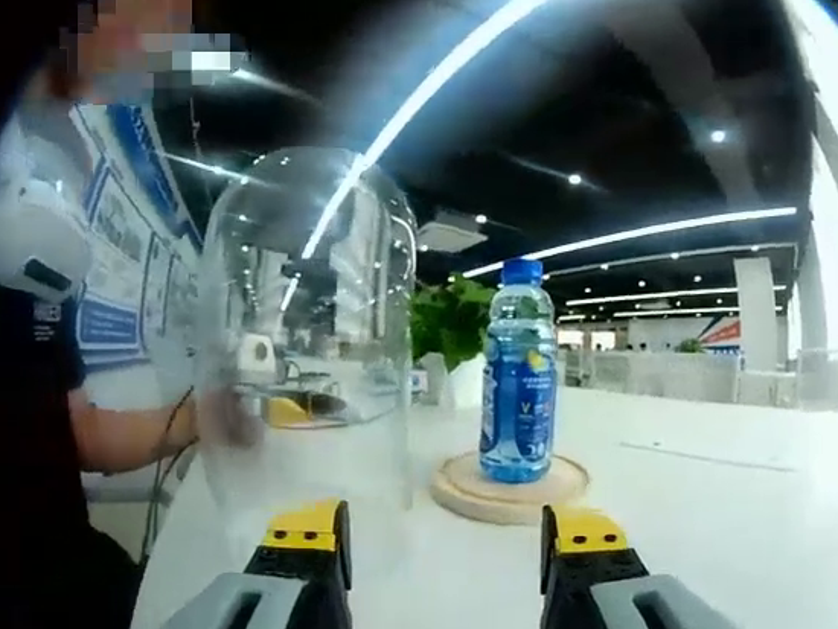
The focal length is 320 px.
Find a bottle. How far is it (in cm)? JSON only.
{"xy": [520, 344], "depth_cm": 27.2}
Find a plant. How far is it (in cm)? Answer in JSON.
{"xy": [450, 314], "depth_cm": 69.3}
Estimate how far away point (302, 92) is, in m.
1.779
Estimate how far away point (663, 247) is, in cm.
365.1
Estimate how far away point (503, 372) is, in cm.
27.8
